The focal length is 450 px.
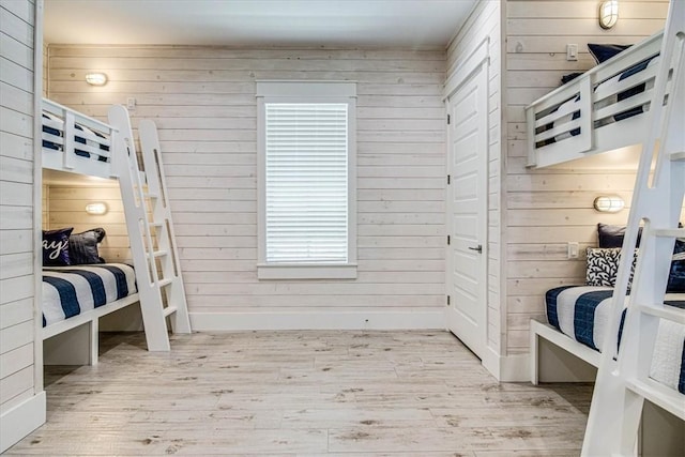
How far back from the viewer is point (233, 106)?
13.7 ft

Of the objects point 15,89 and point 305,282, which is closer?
point 15,89

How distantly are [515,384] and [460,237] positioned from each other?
4.40ft

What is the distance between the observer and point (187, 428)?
2197mm

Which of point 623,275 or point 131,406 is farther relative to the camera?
point 131,406

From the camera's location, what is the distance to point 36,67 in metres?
2.23

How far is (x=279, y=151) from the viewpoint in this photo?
165 inches

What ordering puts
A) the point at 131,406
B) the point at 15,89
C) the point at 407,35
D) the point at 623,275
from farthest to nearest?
the point at 407,35
the point at 131,406
the point at 15,89
the point at 623,275

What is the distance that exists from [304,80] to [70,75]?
2.19 meters

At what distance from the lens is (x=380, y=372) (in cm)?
300

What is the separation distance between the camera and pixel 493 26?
2.97 metres

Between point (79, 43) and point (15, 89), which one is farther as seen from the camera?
point (79, 43)

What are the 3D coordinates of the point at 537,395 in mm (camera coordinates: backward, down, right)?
(-2621, 983, 1149)

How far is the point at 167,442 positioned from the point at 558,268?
2440 millimetres

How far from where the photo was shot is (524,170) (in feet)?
9.37

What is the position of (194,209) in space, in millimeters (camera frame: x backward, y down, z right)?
(-4176, -181, -1390)

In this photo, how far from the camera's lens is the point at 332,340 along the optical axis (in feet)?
12.5

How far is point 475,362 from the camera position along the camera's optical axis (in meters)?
3.22

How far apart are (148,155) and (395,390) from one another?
293 centimetres

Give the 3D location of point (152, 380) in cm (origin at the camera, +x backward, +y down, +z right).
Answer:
(-287, 98, -123)

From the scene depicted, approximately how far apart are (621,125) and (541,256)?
1.04 m

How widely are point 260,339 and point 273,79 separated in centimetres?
238

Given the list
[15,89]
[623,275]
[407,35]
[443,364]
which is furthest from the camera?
[407,35]
